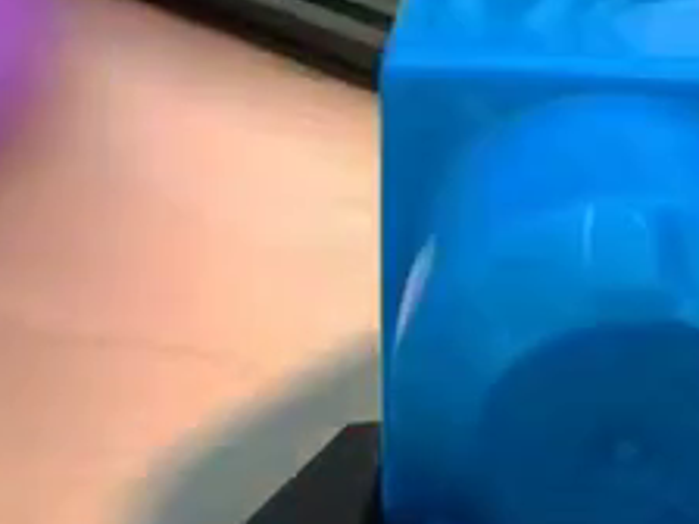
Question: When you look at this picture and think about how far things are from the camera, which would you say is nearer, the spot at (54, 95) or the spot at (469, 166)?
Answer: the spot at (469, 166)

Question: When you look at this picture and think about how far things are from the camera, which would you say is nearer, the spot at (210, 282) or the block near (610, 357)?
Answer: the block near (610, 357)

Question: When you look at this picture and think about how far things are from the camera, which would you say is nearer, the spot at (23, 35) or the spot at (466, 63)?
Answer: the spot at (466, 63)

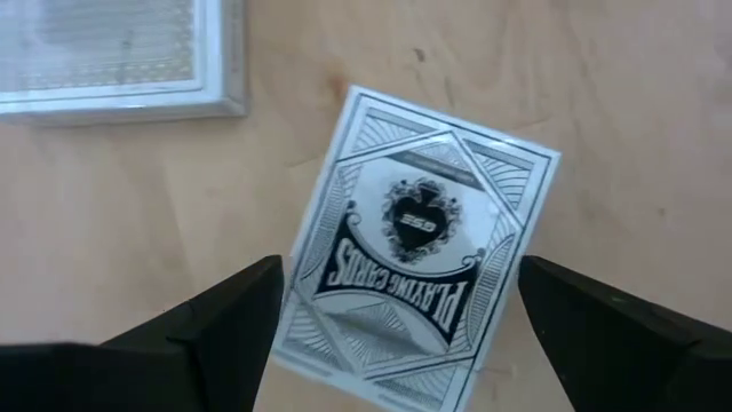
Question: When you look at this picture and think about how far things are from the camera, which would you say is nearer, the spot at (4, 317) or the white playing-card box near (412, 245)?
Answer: the white playing-card box near (412, 245)

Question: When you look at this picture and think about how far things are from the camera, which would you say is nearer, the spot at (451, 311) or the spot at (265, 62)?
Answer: the spot at (451, 311)

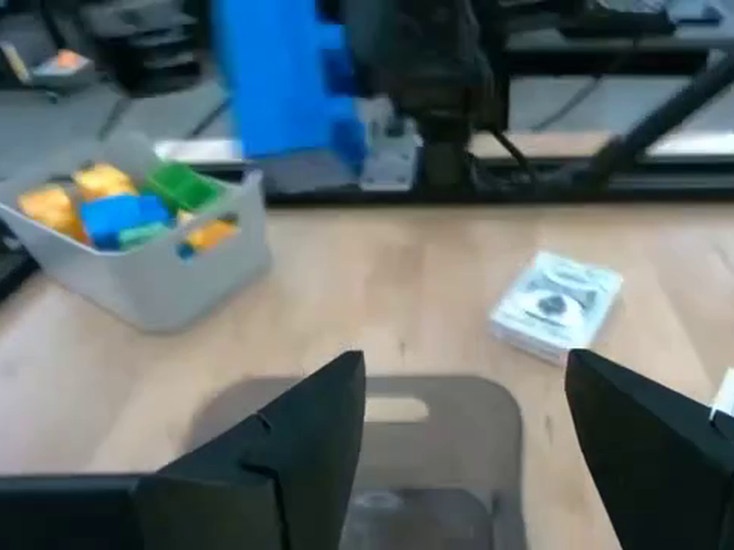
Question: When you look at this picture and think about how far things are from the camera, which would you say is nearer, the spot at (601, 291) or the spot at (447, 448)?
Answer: the spot at (447, 448)

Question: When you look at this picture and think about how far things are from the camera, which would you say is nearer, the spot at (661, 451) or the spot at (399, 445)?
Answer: the spot at (661, 451)

